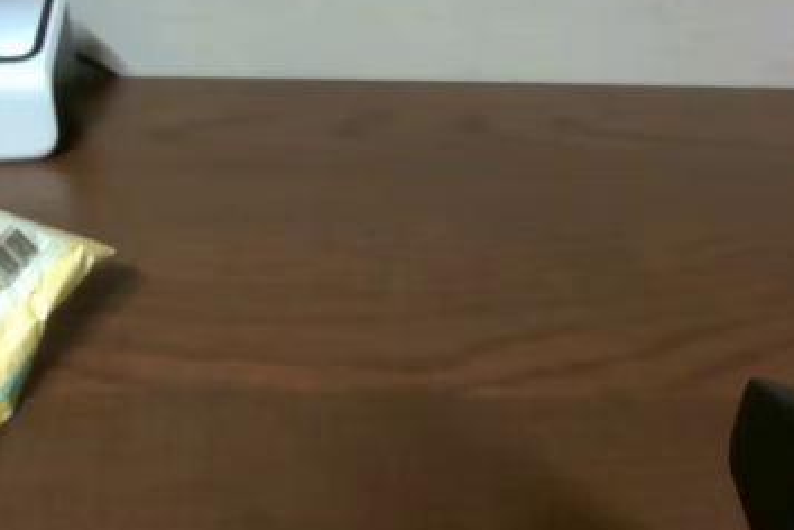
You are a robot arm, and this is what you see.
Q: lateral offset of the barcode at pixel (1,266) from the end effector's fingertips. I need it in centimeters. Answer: left by 14.0
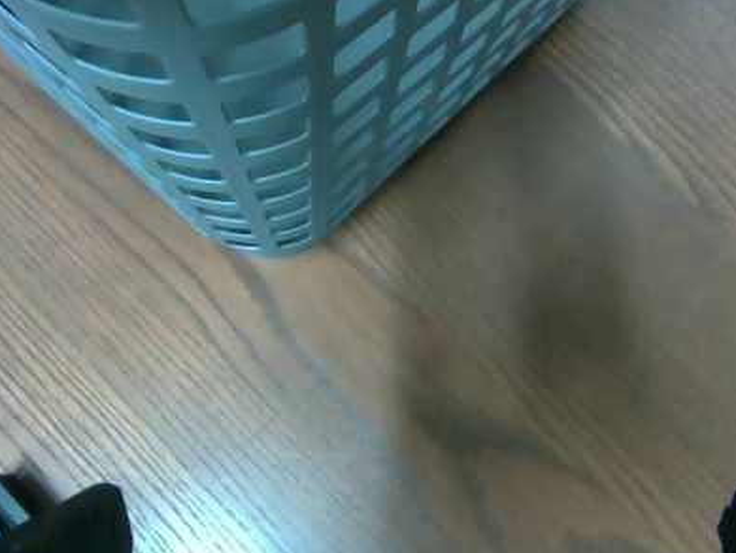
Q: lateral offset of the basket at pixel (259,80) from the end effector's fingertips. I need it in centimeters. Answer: left by 4.1
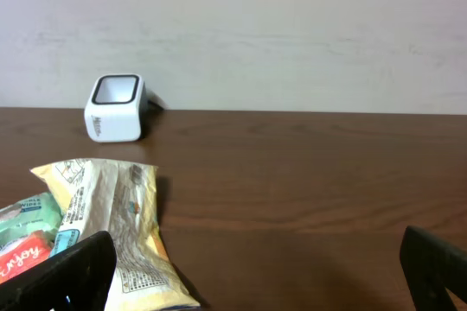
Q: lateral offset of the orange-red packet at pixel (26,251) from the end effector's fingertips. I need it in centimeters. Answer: left by 19.4
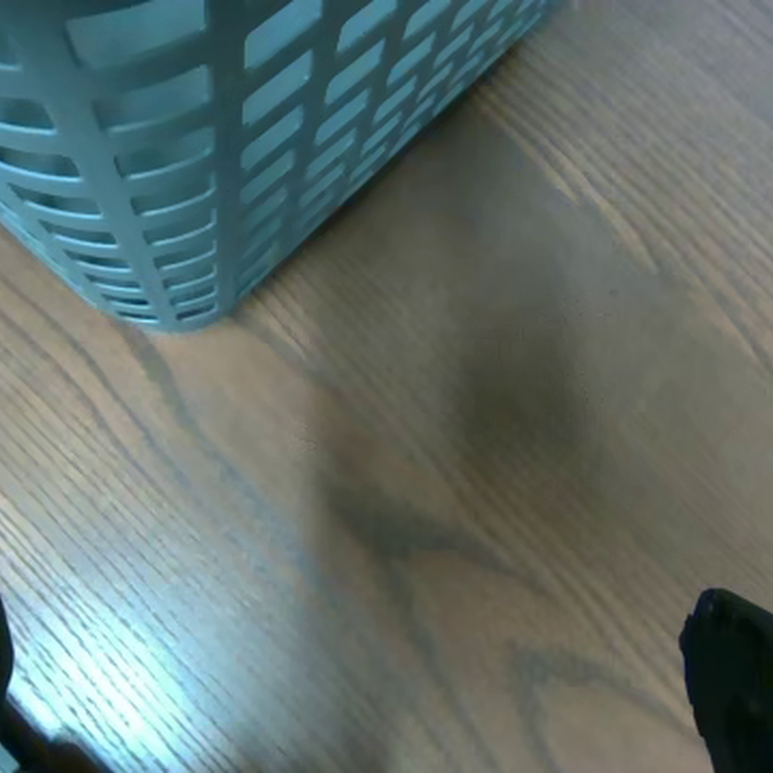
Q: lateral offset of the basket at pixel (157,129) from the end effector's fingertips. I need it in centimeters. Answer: left by 4.1
